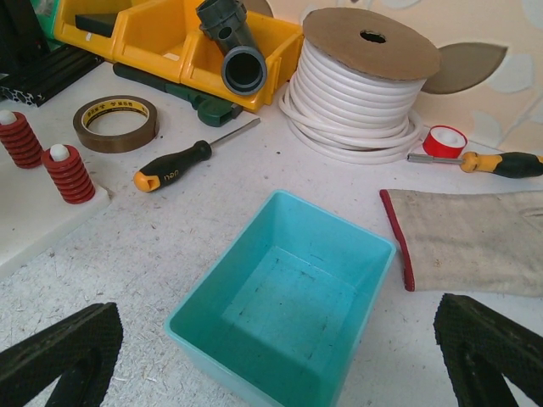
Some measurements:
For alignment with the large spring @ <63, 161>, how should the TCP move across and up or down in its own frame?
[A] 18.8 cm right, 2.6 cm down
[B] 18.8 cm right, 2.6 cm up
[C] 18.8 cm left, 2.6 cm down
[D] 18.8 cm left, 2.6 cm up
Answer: C
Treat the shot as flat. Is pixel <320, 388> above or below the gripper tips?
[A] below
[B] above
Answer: A
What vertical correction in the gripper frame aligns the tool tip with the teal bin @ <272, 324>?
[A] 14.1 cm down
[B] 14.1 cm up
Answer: A
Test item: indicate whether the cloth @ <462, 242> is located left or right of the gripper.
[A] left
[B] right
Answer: B
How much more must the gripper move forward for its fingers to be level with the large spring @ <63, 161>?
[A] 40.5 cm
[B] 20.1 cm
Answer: B
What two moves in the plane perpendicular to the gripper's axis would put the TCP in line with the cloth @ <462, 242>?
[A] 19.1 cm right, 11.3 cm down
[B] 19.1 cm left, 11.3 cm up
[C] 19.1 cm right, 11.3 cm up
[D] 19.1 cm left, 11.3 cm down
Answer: A
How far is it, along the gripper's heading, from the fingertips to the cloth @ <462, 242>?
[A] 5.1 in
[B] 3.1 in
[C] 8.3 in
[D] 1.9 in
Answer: C
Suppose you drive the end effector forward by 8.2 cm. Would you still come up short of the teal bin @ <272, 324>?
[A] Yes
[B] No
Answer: A
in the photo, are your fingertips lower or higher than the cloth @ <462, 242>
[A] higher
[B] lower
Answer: B
